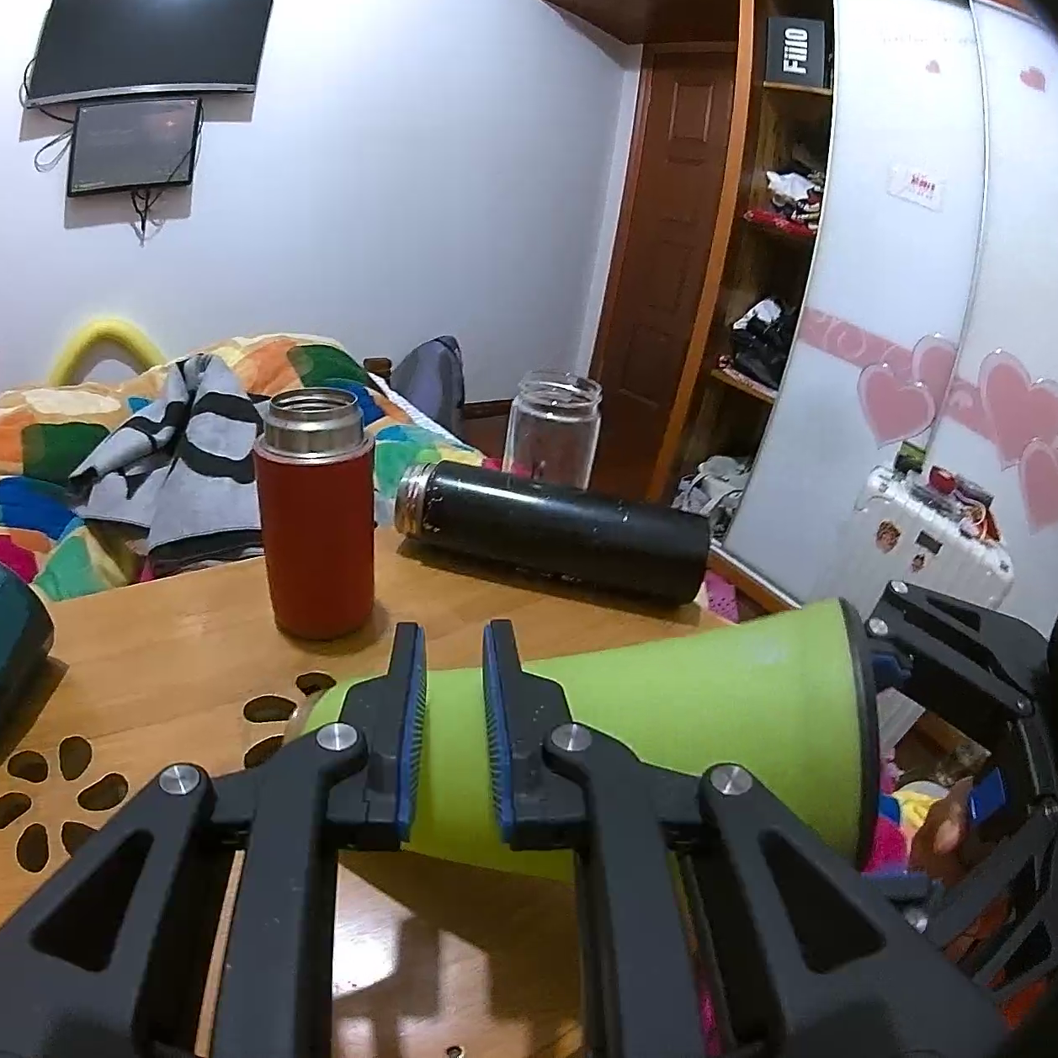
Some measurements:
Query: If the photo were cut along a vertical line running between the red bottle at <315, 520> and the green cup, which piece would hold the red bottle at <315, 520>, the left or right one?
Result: left
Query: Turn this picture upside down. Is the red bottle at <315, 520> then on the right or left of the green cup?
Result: right
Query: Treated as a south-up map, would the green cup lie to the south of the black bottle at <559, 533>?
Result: no
